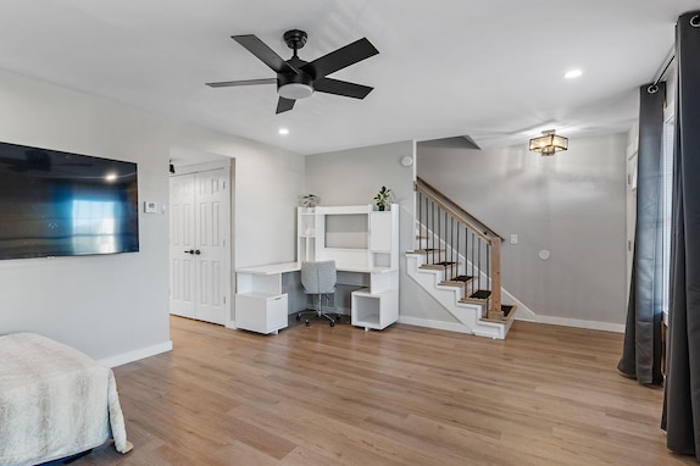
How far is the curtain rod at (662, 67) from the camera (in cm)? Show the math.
Endpoints: (674, 46), (650, 92)
Real size ≈ 37.9 cm
Size in pixels = √((674 - 650)² + (92 - 46)²) = 52 px
Focal length ≈ 380 px
Depth = focal length × real size / size in pixels = 380 × 37.9 / 52 = 277.0 cm
